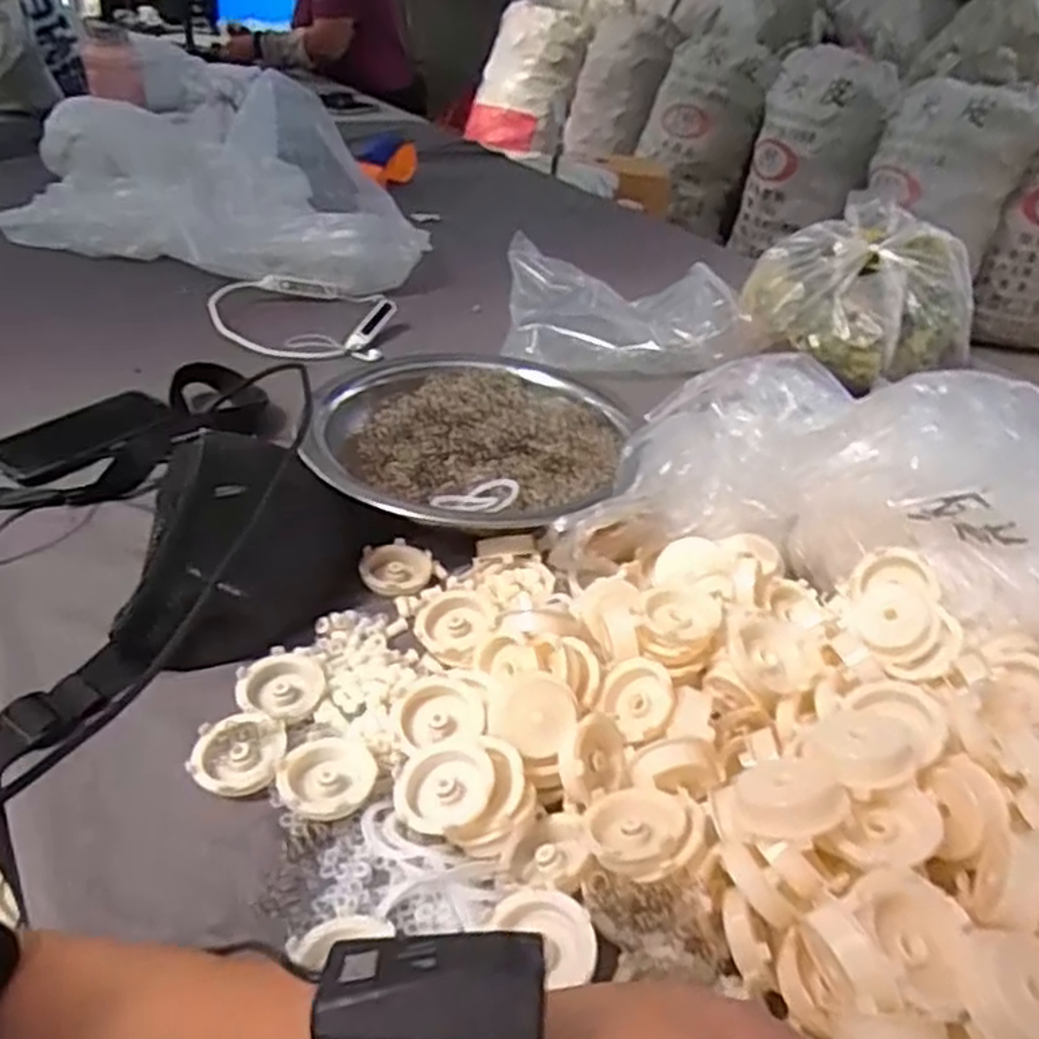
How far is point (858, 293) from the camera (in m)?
0.946
